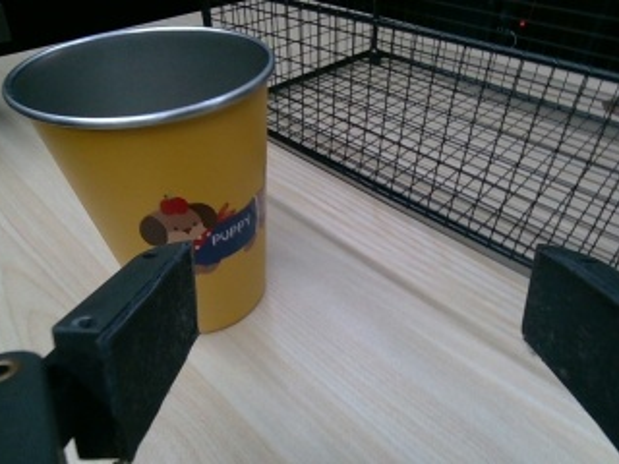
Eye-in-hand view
What's the distance to point <117, 109> from the camera position in cm? Roughly is fine.
18 cm.
Camera distance of the cup located at <155, 165> in cm? Roughly is fine.
Approximately 13 cm.
Pick the nearer of point <356, 335> and point <37, 147>.
That's point <356, 335>.
Let me know the depth of point <618, 196>. In cm, please. Roughly is fine.
Approximately 27 cm.
i need the depth for point <505, 335>
In cm, please. Roughly is fine.
Somewhere near 19 cm.
Distance from camera: which is greater, point <453, 403> or point <169, 174>?
Point <453, 403> sits farther back.
If you stretched a string from point <453, 403> straight to the cup located at <155, 165>, how long would it be in cm? Roughly is fine.
14 cm
